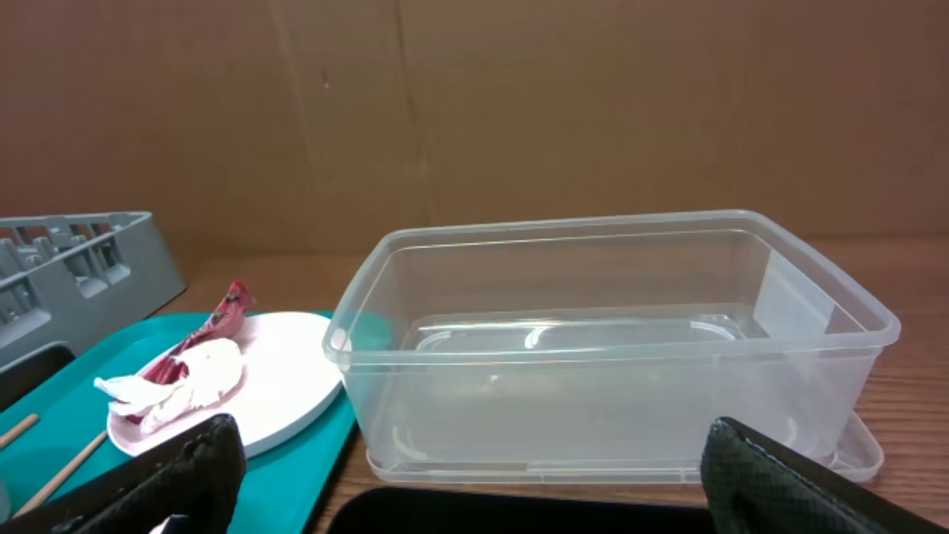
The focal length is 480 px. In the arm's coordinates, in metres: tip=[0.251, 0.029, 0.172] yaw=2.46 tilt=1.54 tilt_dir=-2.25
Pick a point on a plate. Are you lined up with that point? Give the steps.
Plate: at (282, 377)
Spot straight below the gripper: below the image
Error right in the image ≈ -0.185 m
Error up in the image ≈ 0.260 m
Image right, in the arm's axes = (cos(yaw), sin(yaw)) = (cos(2.46), sin(2.46)) = (-0.777, 0.630)
Image up, in the arm's axes = (-sin(yaw), cos(yaw)) = (-0.630, -0.777)
Move = error right · image right + error up · image up = -0.185 · (-0.777, 0.630) + 0.260 · (-0.630, -0.777) = (-0.020, -0.319) m
Target = tip + move = (0.251, 0.029) + (-0.020, -0.319) = (0.231, -0.290) m
Distance to move = √((-0.020)² + (-0.319)²) = 0.320 m
Lined up (within 0.02 m)? 0.320 ≥ 0.02, so no
